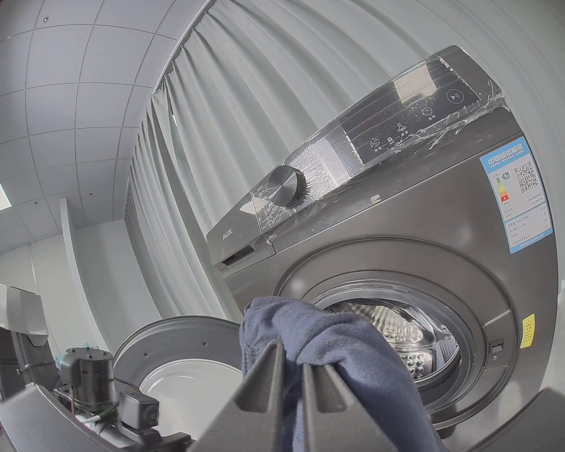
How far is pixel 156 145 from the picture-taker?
150.7 cm

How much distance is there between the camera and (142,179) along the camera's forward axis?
74.52 inches

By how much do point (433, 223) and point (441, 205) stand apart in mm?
21

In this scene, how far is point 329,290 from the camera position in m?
0.273

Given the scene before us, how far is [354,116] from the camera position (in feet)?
0.658

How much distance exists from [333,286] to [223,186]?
1072 millimetres

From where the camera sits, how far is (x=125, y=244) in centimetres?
332.2

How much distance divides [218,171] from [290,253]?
107.5 cm

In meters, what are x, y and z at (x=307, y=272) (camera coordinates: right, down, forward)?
(0.041, 0.076, 0.296)

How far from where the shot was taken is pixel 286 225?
0.933 feet

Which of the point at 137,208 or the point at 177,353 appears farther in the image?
the point at 137,208

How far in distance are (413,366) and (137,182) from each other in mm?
3055

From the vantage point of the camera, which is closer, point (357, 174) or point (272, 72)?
point (357, 174)

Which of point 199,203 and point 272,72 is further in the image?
point 199,203

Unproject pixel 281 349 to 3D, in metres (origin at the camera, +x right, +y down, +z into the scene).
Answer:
(-0.001, 0.058, 0.077)

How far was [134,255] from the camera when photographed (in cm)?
335.5

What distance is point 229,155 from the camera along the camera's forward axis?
1088 millimetres

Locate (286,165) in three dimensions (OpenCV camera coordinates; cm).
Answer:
(0.6, -8.6, 25.8)

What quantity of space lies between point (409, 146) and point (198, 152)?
56.74 inches

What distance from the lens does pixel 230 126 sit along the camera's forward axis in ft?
3.613

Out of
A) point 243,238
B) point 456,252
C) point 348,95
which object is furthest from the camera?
point 348,95

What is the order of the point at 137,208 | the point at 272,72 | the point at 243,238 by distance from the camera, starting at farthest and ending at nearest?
the point at 137,208
the point at 272,72
the point at 243,238

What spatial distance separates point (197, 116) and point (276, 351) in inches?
63.37
